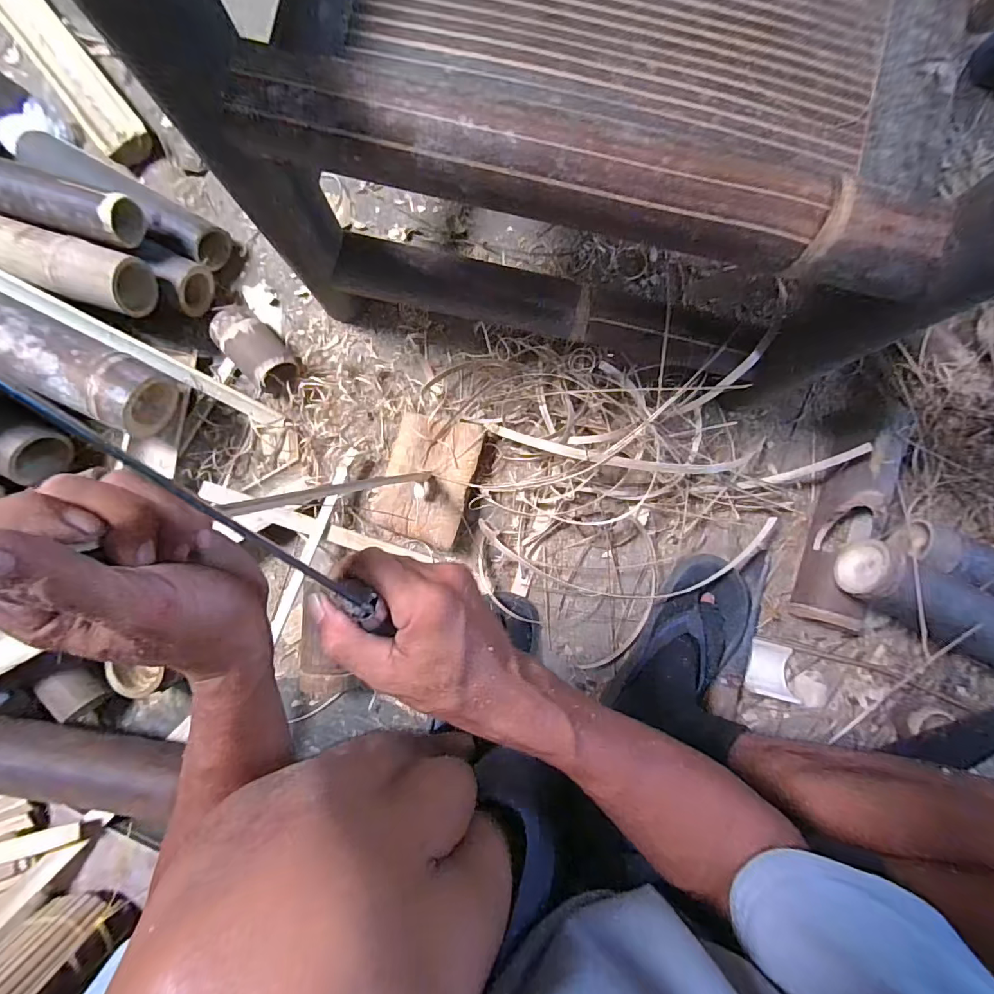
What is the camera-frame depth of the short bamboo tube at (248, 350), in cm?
62.4
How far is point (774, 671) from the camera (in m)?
0.61
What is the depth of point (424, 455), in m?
0.61
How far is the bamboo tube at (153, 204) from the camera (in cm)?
63.4
